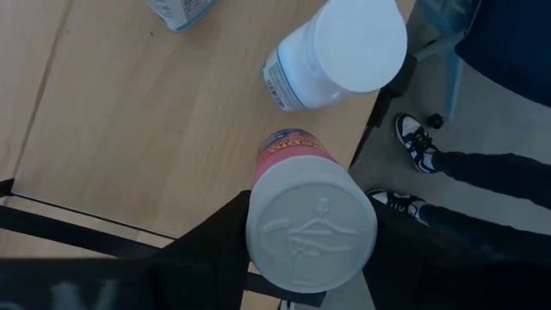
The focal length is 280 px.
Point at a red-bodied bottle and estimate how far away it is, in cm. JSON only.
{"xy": [311, 219], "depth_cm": 8.0}
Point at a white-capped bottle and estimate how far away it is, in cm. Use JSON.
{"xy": [339, 52], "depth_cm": 10.6}
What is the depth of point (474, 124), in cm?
126.9
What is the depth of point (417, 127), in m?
1.190
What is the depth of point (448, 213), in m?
1.055
